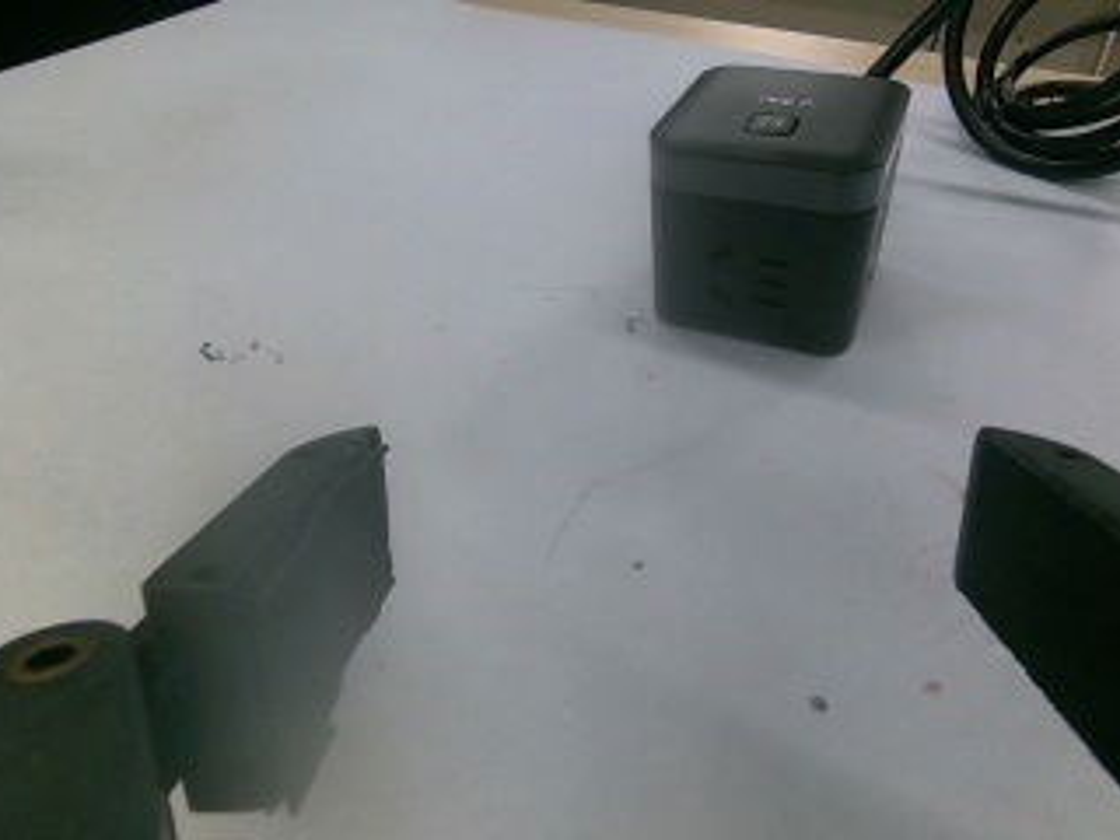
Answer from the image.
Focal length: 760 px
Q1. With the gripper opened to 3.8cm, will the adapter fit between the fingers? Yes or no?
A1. No.

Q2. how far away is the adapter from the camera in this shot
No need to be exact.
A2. Estimated at 19cm.

